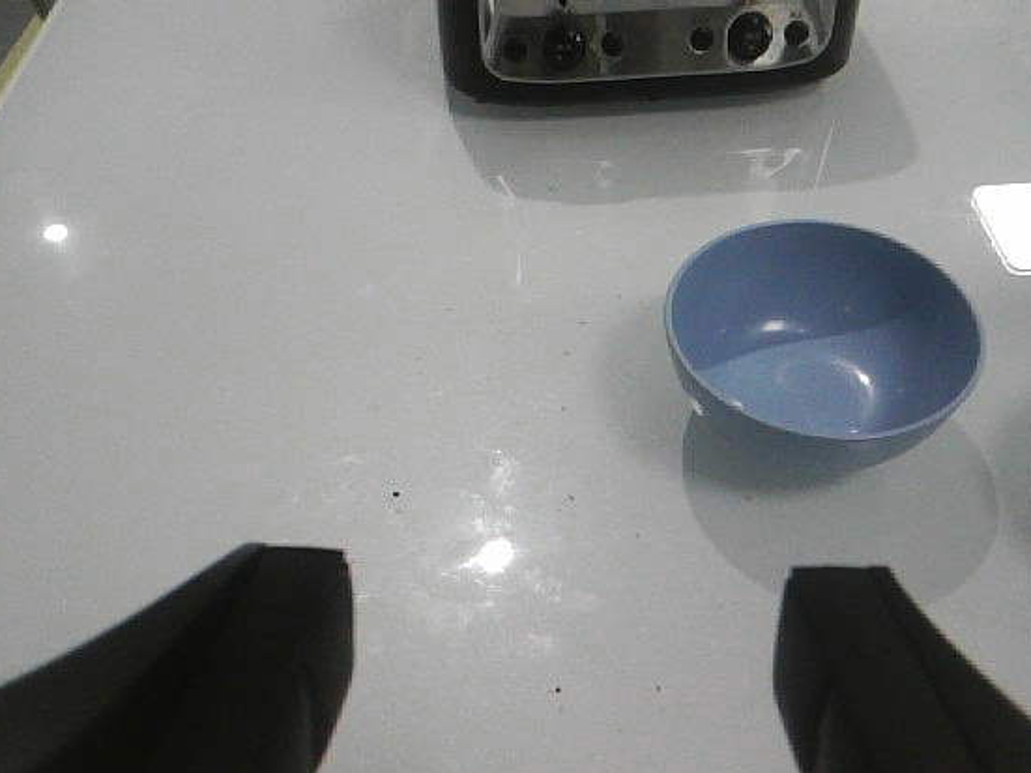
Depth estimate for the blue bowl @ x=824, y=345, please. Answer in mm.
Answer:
453
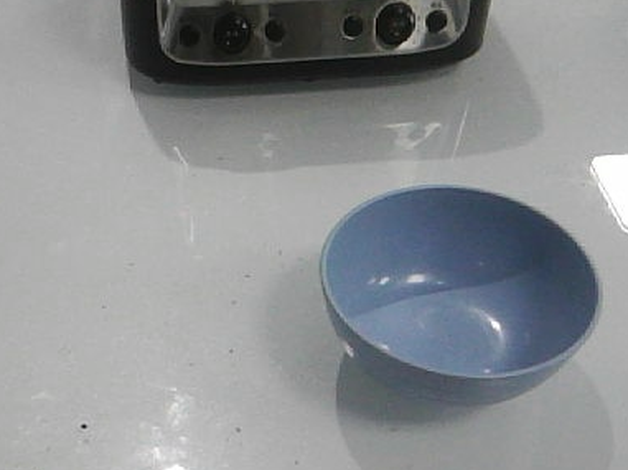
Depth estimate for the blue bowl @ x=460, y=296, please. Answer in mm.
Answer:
454
